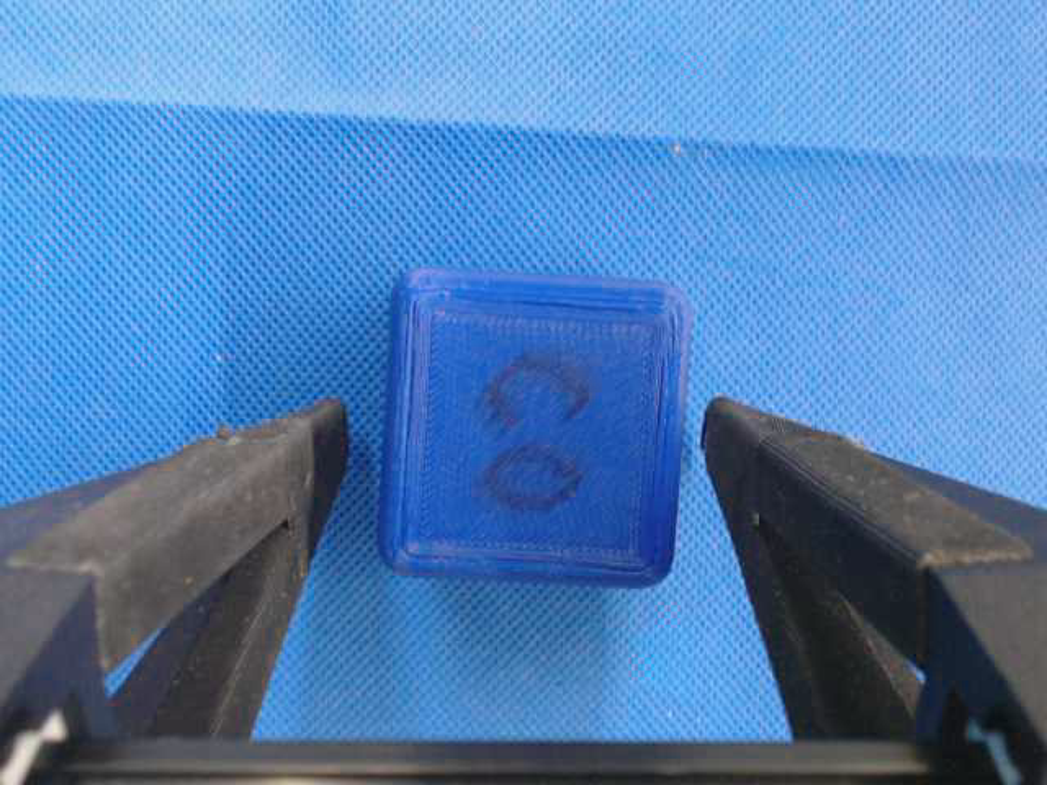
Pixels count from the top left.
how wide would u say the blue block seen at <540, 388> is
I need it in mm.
~41 mm
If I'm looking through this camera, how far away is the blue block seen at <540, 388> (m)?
~0.146 m
